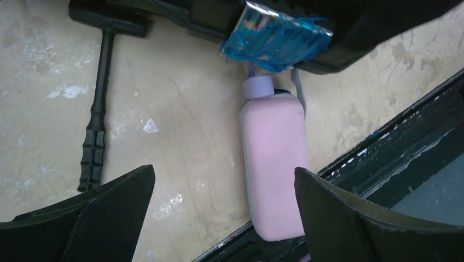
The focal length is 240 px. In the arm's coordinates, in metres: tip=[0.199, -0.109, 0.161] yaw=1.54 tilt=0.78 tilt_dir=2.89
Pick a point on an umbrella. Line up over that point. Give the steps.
Umbrella: at (273, 169)
Where the gripper would land: (202, 141)
Gap right in the image ~ 0.074 m
Gap up in the image ~ -0.027 m
Image right, in the arm's axes = (cos(yaw), sin(yaw)) = (cos(1.54), sin(1.54)) = (0.031, 1.000)
Image up, in the arm's axes = (-sin(yaw), cos(yaw)) = (-1.000, 0.031)
Move = gap right * image right + gap up * image up = 0.074 * (0.031, 1.000) + (-0.027) * (-1.000, 0.031) = (0.029, 0.073) m
Target = tip + move = (0.199, -0.109) + (0.029, 0.073) = (0.228, -0.036) m
Length of the move = sqrt(0.029**2 + 0.073**2) = 0.079 m
Lined up before moving (within 0.02 m)? 0.079 >= 0.02, so no
